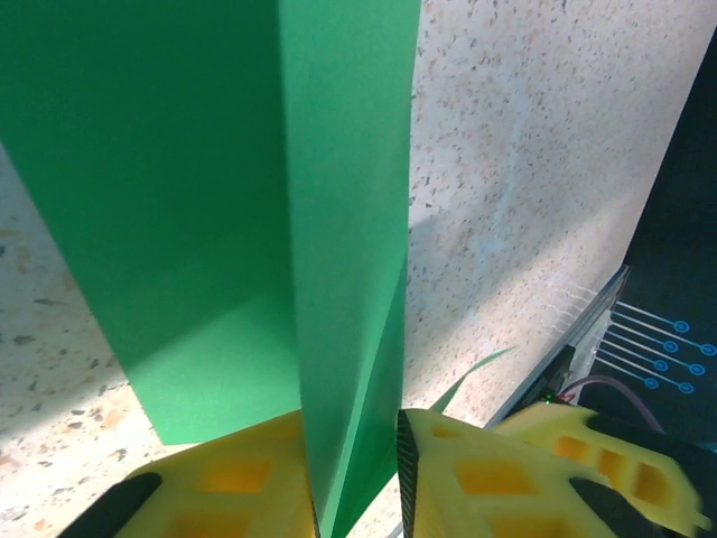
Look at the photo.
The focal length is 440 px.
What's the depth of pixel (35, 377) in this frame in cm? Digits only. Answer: 8.0
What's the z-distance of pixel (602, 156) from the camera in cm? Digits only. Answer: 30.5
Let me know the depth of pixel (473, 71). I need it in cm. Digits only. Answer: 14.7
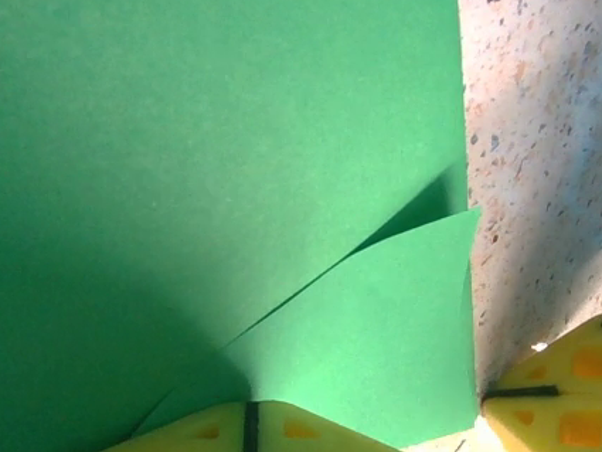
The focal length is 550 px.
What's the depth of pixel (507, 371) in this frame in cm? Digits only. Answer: 16.7
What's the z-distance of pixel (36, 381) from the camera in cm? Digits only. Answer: 6.3
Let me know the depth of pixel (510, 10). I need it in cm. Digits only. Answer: 10.0
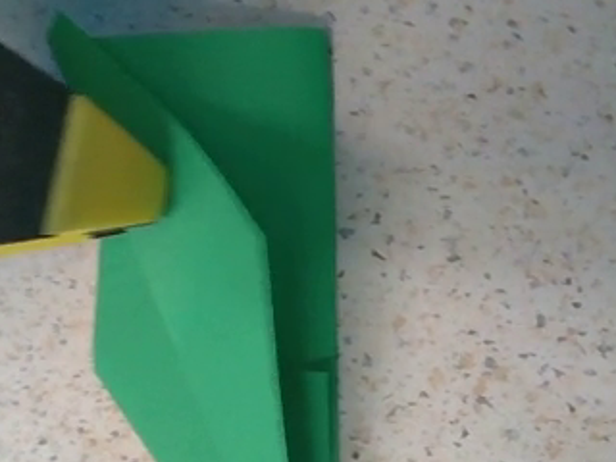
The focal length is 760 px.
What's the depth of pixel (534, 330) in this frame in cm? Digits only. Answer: 18.9
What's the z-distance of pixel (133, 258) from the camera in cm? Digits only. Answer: 25.2
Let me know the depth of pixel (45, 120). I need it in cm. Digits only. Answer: 17.3
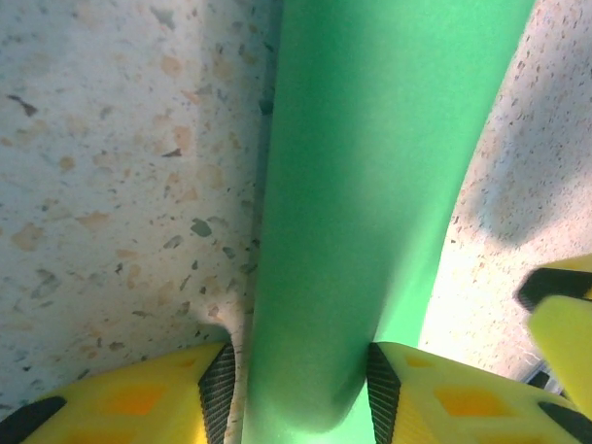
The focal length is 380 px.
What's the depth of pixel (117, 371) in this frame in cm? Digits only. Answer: 7.2
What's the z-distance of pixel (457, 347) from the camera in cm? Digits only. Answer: 20.6
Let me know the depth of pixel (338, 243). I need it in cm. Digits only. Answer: 7.5
